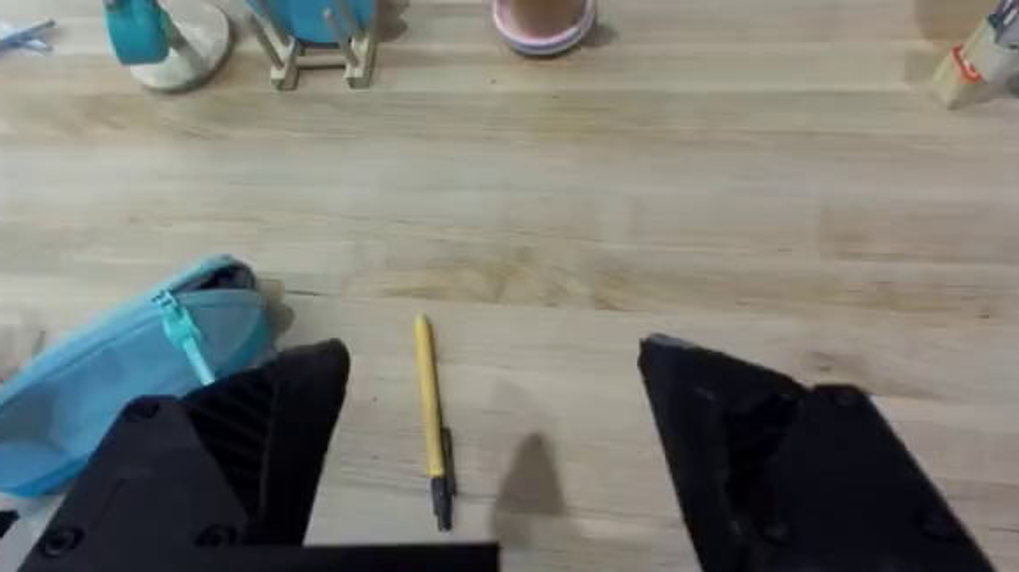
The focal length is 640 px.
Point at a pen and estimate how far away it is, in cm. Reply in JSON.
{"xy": [432, 419], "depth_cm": 42.6}
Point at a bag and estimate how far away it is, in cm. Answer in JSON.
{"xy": [113, 381], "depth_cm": 41.0}
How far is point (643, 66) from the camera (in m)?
0.51
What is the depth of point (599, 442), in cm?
41.2
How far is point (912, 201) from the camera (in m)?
0.43
